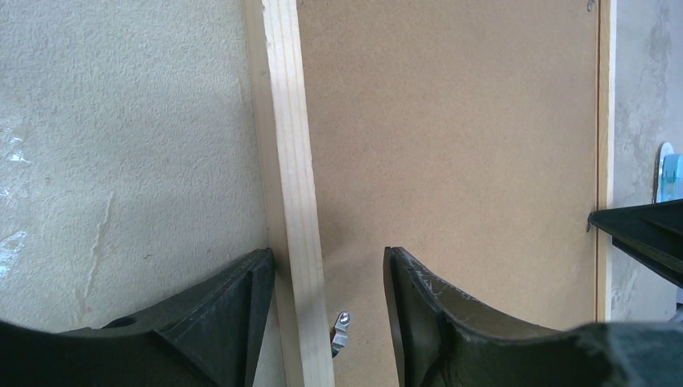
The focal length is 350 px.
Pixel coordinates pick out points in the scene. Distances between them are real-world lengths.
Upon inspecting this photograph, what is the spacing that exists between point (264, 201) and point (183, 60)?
0.205 ft

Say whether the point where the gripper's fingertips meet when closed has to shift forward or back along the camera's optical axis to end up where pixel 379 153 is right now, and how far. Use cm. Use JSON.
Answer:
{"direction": "forward", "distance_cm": 3.2}

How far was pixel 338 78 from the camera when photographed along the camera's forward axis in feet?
0.536

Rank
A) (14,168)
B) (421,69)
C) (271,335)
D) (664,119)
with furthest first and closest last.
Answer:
(664,119) → (421,69) → (271,335) → (14,168)

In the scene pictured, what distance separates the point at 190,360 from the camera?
7.2 centimetres

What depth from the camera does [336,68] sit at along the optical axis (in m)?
0.162

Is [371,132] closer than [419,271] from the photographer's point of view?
No

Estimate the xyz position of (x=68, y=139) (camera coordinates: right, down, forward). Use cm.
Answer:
(-9.1, -1.9, 11.1)

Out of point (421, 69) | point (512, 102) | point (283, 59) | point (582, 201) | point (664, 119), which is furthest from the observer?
point (664, 119)

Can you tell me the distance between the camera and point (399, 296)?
0.408 ft

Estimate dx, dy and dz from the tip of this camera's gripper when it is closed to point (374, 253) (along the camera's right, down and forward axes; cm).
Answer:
(2.2, 0.5, 3.5)

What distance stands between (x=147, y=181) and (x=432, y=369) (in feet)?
0.369

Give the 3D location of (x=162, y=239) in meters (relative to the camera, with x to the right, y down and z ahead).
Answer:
(-0.069, 0.016, 0.129)

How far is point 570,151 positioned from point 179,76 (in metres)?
0.310

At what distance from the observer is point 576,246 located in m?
0.317

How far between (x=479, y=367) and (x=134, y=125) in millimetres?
129

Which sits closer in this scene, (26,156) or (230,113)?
(26,156)

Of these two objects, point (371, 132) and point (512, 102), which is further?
point (512, 102)

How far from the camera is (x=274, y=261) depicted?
5.92 inches

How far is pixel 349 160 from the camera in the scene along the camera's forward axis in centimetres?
17.0

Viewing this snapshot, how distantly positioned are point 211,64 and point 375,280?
129 millimetres

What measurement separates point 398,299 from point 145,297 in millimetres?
93

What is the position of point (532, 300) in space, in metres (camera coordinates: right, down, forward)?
(0.151, 0.084, 0.278)

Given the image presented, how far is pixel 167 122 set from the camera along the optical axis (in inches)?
5.02

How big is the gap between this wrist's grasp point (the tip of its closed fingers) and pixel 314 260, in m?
0.006

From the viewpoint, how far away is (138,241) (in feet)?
0.409

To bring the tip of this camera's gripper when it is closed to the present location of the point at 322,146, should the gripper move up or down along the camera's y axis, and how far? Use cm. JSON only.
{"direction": "up", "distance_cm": 4.8}
